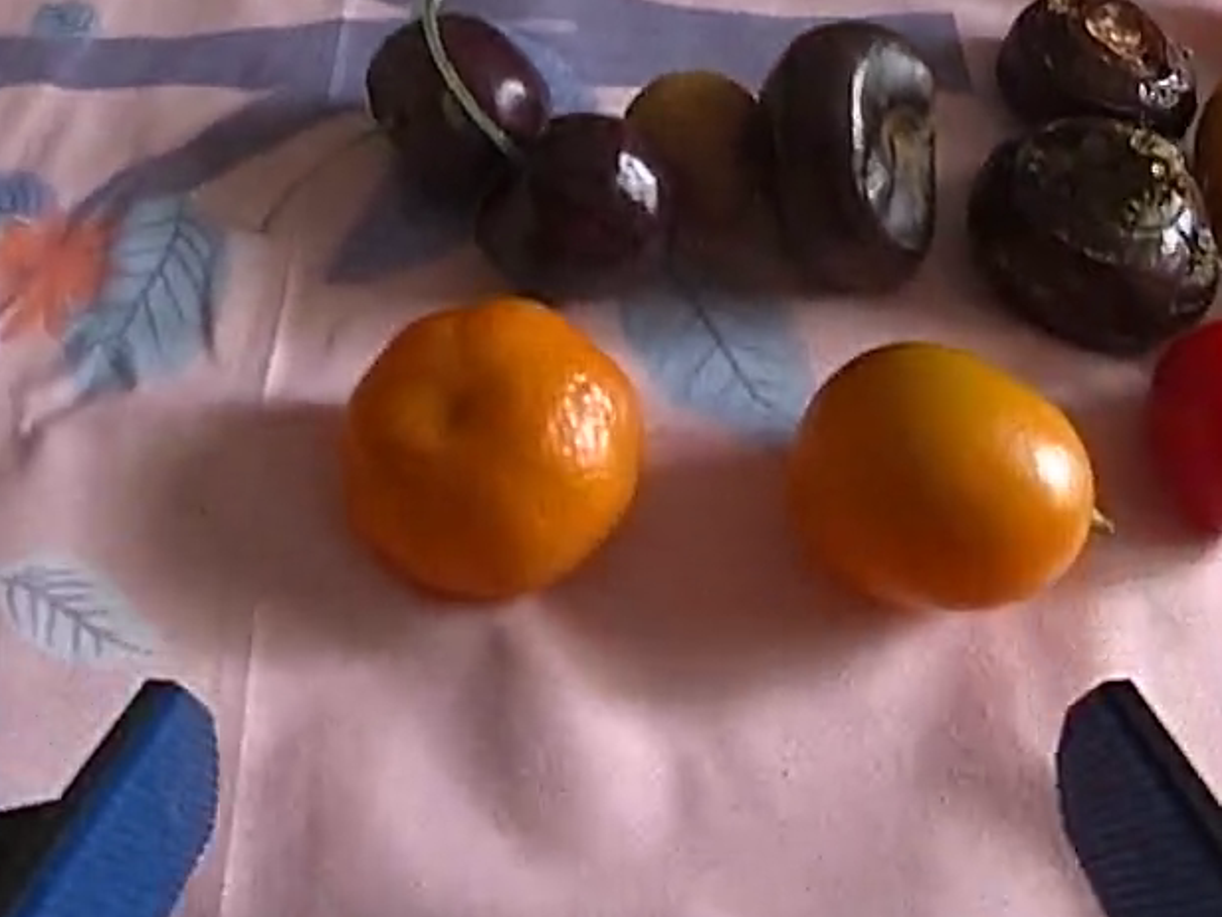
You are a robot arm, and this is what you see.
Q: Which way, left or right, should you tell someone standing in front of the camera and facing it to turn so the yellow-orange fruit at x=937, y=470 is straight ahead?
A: Left.
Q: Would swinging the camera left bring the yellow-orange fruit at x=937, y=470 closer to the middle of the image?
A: No.
